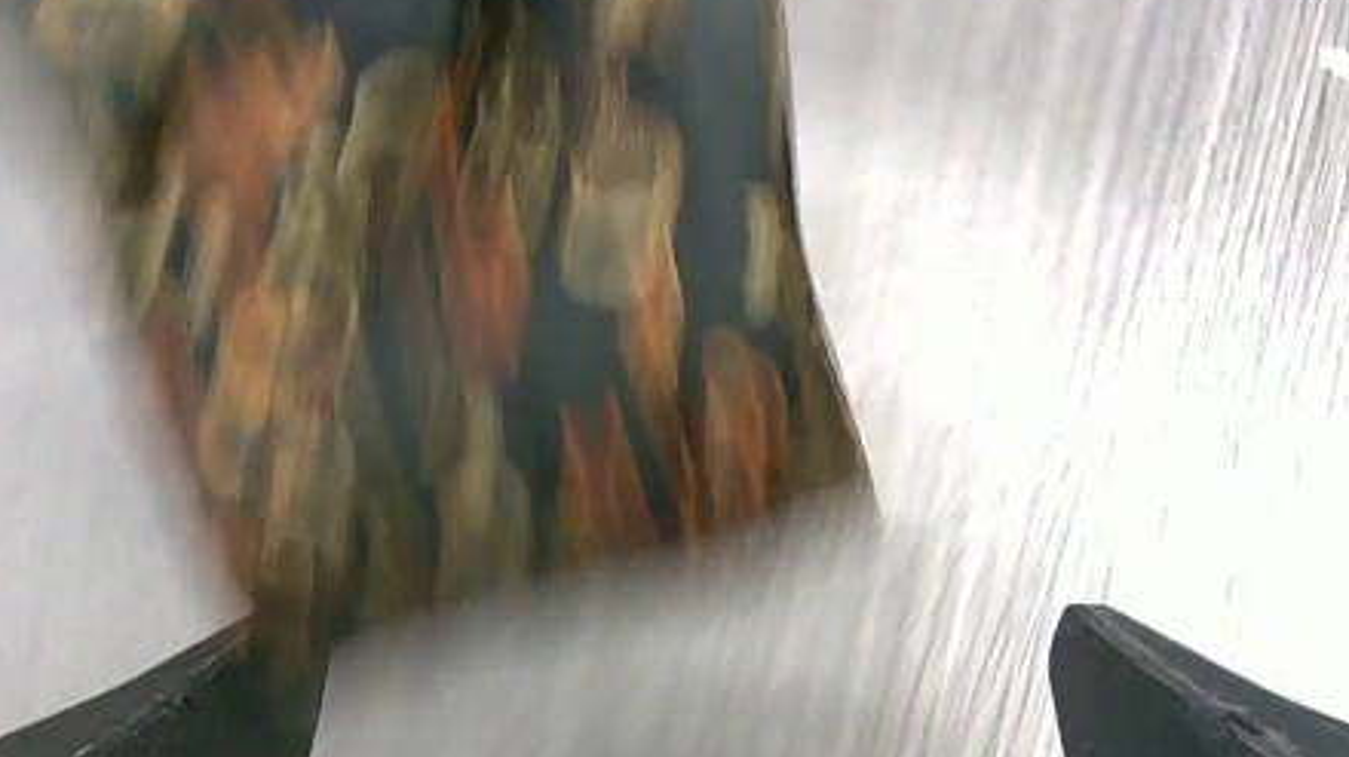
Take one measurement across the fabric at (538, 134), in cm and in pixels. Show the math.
Physical span ≈ 6.4 cm
Edge pixels: (115, 242), (787, 72)
Span in pixels = √((787 − 115)² + (242 − 72)²) = 693 px
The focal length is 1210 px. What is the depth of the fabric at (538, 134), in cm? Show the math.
Distance from the camera = focal length × physical span / span in pixels = 1210 × 6.4 / 693 = 11.2 cm
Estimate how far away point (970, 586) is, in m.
0.200
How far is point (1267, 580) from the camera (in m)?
0.200
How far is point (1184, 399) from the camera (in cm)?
19.8
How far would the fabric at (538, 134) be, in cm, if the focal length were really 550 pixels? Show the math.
Distance from the camera = focal length × physical span / span in pixels = 550 × 6.4 / 693 = 5.1 cm
